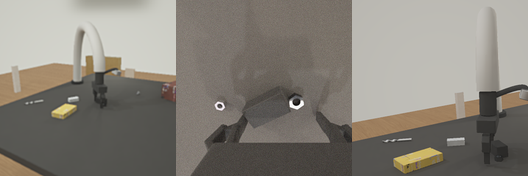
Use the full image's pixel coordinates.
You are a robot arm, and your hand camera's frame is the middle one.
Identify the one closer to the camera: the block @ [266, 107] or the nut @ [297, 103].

block

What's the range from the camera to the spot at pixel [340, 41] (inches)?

5.1

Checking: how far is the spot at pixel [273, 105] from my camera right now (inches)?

5.2

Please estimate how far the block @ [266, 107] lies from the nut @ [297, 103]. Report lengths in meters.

0.052

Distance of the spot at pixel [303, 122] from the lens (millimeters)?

171

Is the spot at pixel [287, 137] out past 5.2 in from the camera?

Yes.

